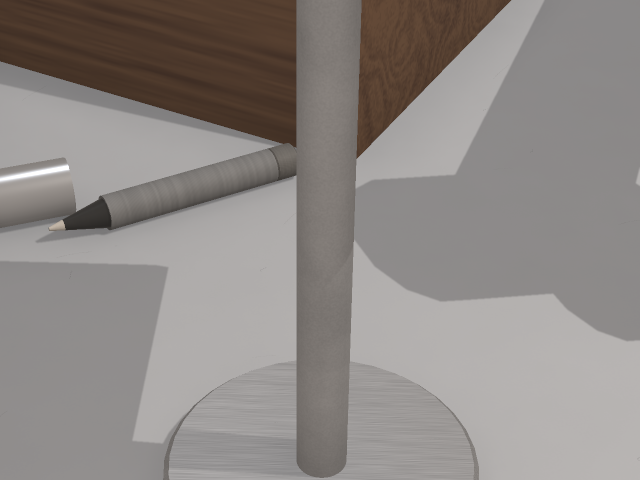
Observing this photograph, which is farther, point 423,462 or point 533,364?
point 533,364

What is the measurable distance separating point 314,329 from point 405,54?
279mm

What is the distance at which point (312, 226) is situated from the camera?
383 millimetres

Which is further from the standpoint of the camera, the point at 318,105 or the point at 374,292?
the point at 374,292

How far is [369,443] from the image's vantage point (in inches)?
18.08

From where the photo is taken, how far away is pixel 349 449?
17.98 inches

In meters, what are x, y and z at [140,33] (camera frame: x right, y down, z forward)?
(-0.093, -0.107, 0.652)

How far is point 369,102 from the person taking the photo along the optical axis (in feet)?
2.06

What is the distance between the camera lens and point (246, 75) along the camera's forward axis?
63.2cm

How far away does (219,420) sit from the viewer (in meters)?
0.47

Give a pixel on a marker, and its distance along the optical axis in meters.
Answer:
(184,190), 0.585 meters

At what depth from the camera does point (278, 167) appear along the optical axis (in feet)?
1.99

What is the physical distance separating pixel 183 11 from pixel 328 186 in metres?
0.28

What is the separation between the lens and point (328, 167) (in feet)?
1.21

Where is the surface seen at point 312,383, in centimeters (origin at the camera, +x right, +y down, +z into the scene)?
(-0.2, 4.8, 42.0)

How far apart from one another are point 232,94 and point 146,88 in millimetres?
55

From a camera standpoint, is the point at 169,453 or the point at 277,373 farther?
the point at 277,373

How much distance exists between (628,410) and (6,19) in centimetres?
40.4
